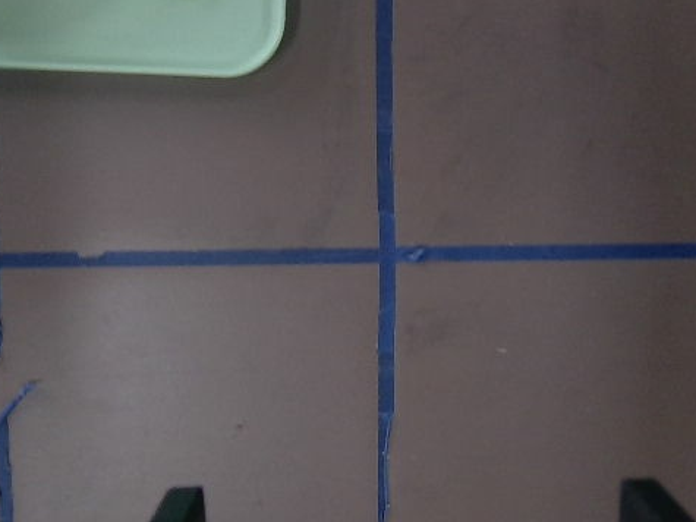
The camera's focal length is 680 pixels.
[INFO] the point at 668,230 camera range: 42.0cm
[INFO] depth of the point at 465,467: 43.8cm
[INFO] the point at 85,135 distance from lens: 41.2cm
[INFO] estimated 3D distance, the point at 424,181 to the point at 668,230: 15.6cm
